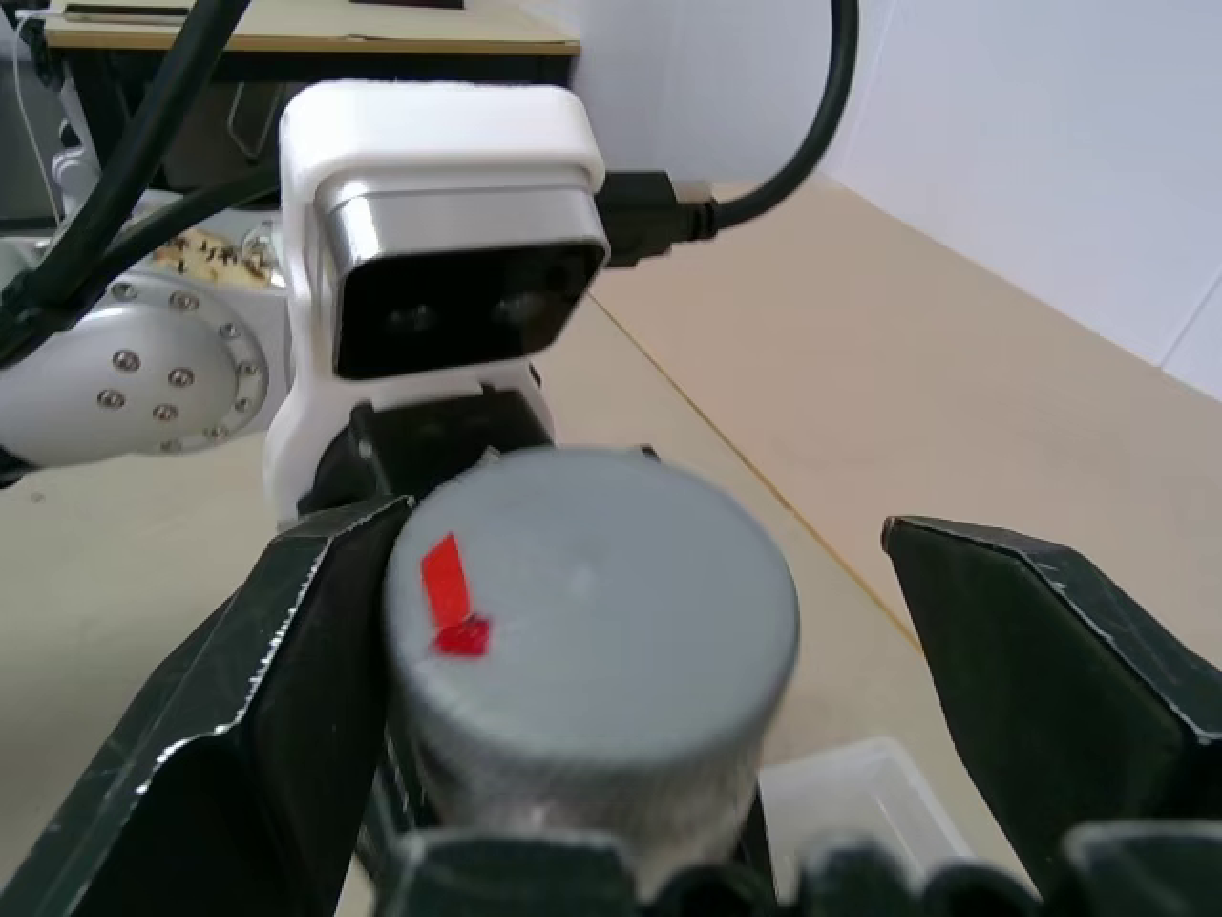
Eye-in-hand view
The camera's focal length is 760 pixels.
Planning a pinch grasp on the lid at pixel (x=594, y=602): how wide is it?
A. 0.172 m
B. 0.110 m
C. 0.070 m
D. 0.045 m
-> D.
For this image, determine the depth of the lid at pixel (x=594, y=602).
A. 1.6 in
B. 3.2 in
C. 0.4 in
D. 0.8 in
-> B.
